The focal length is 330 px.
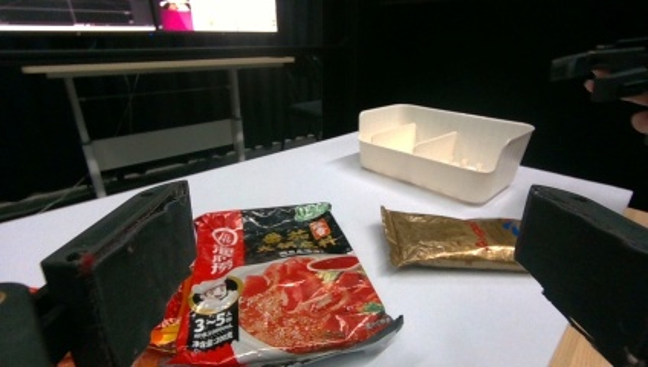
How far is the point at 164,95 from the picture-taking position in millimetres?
1888

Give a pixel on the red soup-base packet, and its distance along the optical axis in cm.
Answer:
[286, 295], 23.8 cm

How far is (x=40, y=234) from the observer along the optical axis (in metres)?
0.37

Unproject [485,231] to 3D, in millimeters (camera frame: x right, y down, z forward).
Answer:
(162, 48, 333)

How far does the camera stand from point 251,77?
8.005 ft

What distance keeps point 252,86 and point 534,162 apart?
206.4 centimetres

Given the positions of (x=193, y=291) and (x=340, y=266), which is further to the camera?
(x=340, y=266)

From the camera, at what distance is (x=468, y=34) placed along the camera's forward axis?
3.489 feet

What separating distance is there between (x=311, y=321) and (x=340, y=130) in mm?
1513

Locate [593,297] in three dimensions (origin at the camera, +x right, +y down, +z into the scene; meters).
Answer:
(0.058, 0.024, 0.070)

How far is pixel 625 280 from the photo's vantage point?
0.209 ft

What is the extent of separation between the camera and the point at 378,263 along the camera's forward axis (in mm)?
332

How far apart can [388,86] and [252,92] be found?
134.3 centimetres

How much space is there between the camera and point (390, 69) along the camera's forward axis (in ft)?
4.72

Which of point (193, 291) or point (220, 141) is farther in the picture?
point (220, 141)

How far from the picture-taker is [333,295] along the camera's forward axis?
24.5 centimetres

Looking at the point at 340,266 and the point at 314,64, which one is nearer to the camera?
the point at 340,266

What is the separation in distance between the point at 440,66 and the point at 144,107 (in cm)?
156.8
